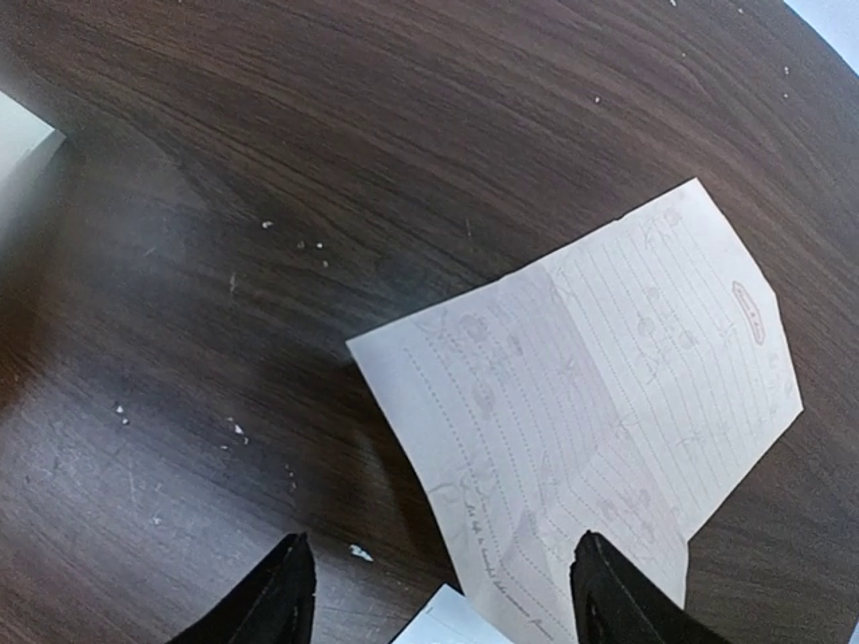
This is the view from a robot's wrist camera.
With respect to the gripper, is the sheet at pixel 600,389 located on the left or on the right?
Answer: right
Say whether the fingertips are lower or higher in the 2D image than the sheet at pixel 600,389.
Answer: lower
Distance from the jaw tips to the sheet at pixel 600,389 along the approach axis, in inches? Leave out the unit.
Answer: 3.2
